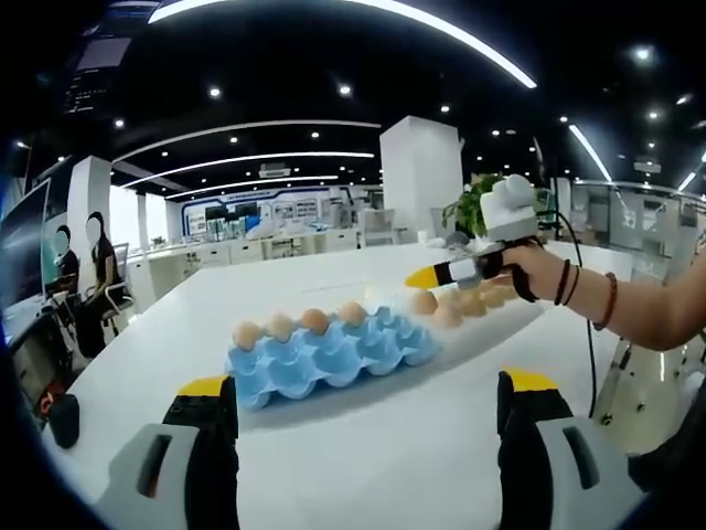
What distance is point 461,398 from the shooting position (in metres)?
0.20

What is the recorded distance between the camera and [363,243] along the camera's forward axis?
306.1cm

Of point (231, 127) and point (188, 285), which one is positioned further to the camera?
point (231, 127)

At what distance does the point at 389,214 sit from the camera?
3.39 m

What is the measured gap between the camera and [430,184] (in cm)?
353.7

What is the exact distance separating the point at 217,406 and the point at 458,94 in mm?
4064

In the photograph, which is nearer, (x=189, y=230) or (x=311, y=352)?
(x=311, y=352)

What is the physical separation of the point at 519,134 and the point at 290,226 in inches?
191.61

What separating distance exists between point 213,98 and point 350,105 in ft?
7.20

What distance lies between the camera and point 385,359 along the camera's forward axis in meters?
0.24

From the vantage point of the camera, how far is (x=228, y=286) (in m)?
0.66

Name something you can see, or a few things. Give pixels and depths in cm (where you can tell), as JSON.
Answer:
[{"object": "potted plant", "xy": [472, 204], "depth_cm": 82.8}, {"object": "white table", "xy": [386, 464], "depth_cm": 13.1}, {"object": "white tray", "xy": [502, 329], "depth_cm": 31.6}, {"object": "cable", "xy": [594, 382]}, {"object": "blue egg tray", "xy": [331, 351], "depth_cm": 24.9}]

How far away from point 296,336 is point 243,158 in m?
5.69

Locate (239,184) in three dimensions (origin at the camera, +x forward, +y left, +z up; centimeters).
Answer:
(523.7, 322.7, 214.7)

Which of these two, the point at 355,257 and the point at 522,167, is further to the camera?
the point at 522,167

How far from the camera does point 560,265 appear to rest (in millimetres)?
201

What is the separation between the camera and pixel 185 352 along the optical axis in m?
0.28

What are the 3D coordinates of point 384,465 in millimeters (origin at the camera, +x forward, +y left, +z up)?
(130, -16, -150)
